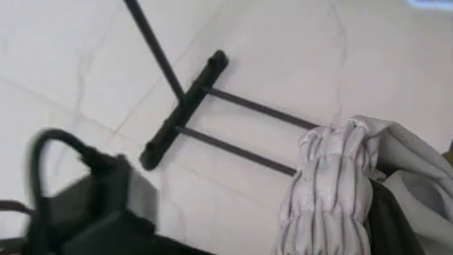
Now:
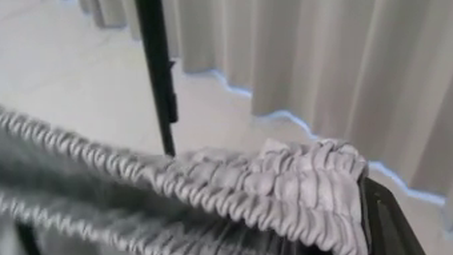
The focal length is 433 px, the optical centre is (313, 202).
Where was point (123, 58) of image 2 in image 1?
out of view
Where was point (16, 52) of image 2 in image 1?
out of view
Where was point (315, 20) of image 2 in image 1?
out of view
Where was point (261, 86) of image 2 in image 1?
out of view
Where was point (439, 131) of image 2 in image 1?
out of view
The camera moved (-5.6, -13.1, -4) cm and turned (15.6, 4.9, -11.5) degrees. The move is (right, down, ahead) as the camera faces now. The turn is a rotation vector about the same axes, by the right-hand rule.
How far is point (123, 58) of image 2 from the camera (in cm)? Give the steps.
Same point in image 1: out of view, so can't triangulate
Depth by eye ~ 179.5 cm
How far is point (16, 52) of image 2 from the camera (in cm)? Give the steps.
Same point in image 1: out of view, so can't triangulate
Depth by eye ~ 173.5 cm
